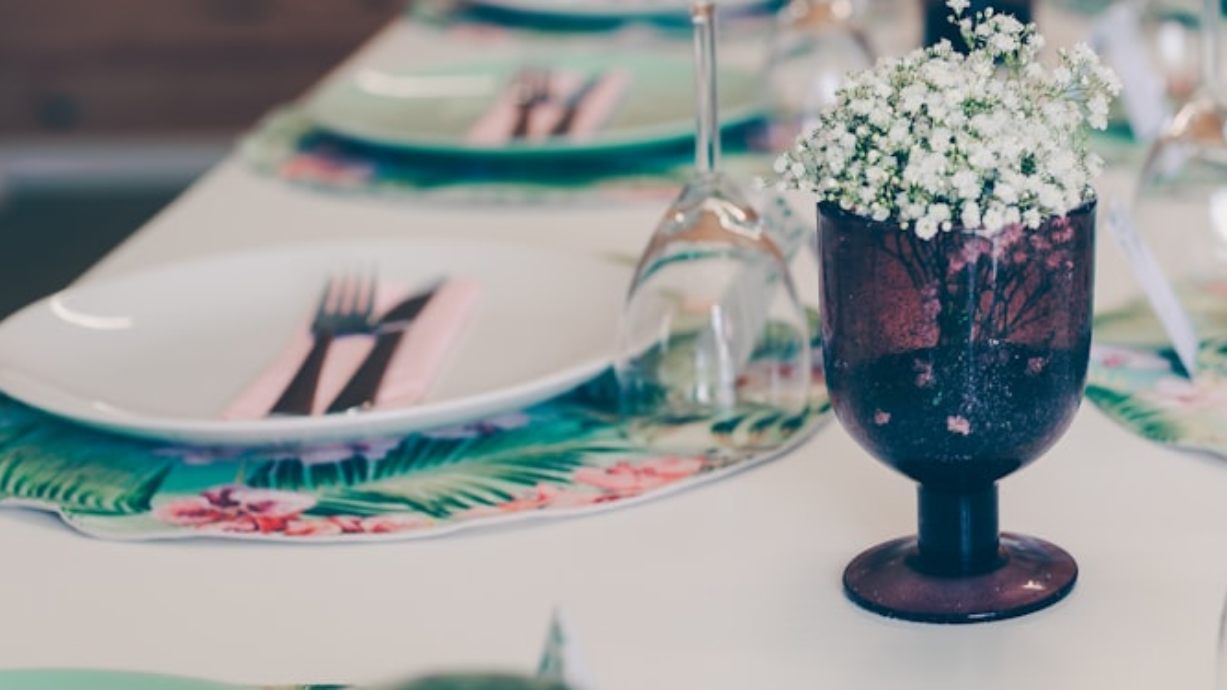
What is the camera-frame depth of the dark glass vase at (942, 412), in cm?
81.0
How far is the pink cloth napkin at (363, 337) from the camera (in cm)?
108.5
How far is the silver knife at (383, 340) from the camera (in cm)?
109.3
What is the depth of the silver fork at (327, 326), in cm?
113.6
